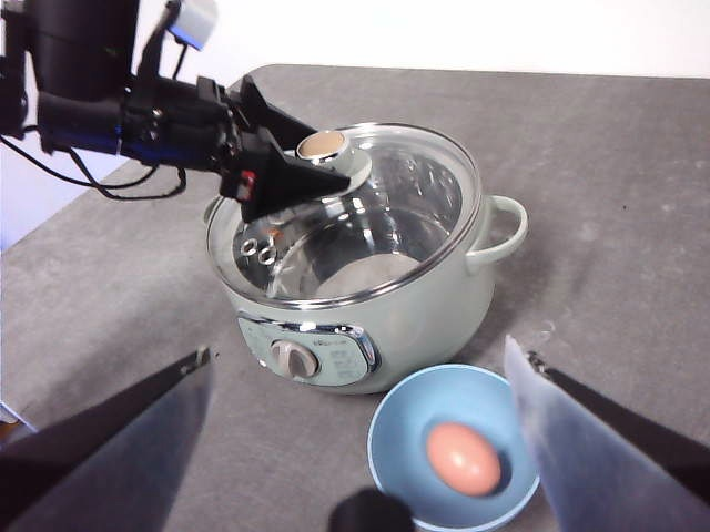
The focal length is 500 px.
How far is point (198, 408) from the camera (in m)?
0.118
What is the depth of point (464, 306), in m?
0.400
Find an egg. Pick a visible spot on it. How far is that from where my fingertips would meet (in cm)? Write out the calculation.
Where the fingertips would meet: pixel (363, 360), depth ~ 13.4 cm
Egg: pixel (463, 459), depth ~ 35.0 cm
Ahead = object depth - fingertip depth = 35.0 - 13.4 = 21.6 cm
Right of the fingertips ~ 6.9 cm
Down from the fingertips ~ 11.0 cm
Distance = sqrt(ahead**2 + right**2 + down**2) = sqrt(21.6**2 + 6.9**2 + 11.0**2) = 25.2 cm
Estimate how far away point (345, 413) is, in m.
0.439
